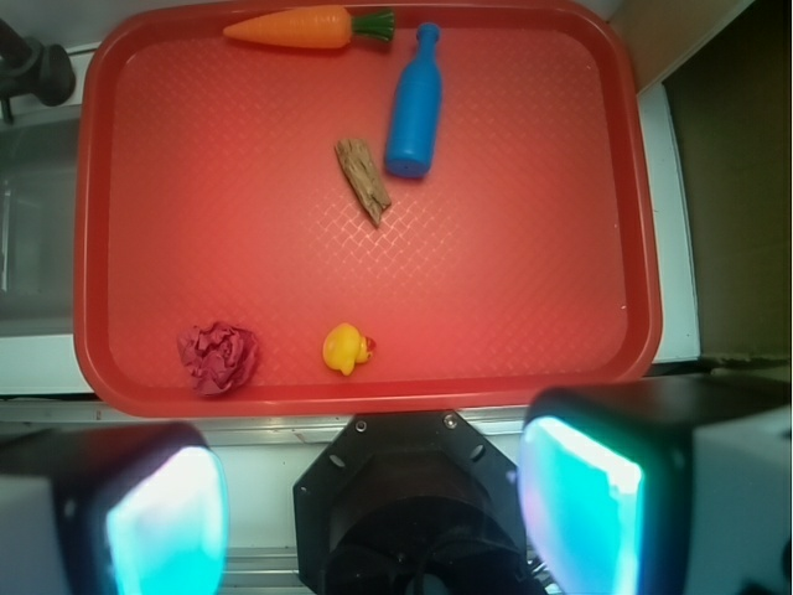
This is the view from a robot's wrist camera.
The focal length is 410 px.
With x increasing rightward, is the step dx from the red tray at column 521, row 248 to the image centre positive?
no
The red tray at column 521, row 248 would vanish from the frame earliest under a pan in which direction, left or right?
left
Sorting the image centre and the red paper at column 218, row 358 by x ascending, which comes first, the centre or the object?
the object
